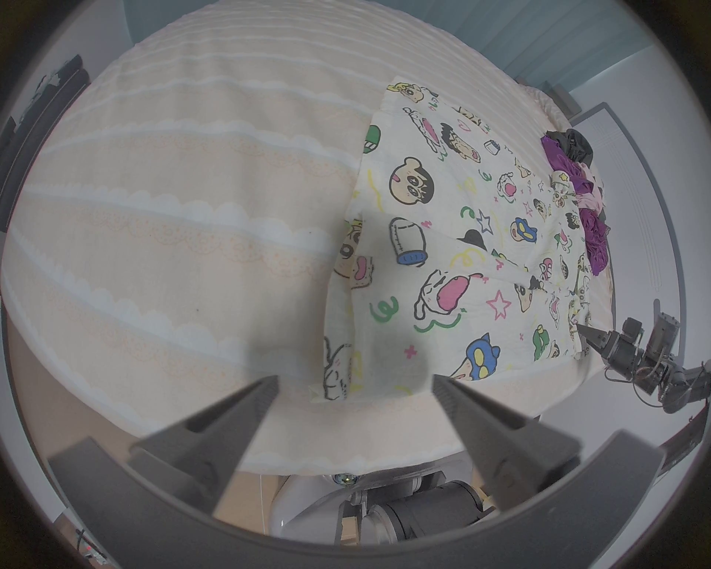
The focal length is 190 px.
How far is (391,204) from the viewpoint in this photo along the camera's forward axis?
0.412ft

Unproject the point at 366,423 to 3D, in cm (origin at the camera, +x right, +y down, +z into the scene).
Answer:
(0.8, 9.4, 11.2)

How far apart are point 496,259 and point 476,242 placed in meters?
0.022

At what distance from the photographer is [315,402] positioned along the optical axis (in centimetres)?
10.5

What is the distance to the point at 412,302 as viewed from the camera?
0.372ft

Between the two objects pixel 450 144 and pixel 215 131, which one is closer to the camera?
pixel 215 131

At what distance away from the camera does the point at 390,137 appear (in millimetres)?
142

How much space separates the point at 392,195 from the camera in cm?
12.7

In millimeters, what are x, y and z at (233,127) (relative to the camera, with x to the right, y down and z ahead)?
(-98, -127, 112)

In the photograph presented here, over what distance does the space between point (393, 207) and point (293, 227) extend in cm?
6.9

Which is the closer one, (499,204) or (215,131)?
(215,131)

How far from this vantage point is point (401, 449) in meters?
0.117

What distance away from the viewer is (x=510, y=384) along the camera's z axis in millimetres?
155

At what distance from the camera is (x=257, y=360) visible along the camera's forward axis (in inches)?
3.91

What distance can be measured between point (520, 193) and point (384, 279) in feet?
0.875

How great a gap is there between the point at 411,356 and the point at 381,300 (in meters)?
0.038

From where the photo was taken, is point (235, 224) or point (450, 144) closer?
point (235, 224)

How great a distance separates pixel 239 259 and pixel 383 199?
0.330ft

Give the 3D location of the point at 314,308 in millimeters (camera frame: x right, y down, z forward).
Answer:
(-24, 14, 112)

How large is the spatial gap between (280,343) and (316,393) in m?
0.037

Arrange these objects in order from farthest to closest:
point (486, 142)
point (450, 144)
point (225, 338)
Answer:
point (486, 142) → point (450, 144) → point (225, 338)

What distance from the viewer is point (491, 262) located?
13.1 centimetres

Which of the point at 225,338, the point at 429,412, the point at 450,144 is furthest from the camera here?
the point at 450,144
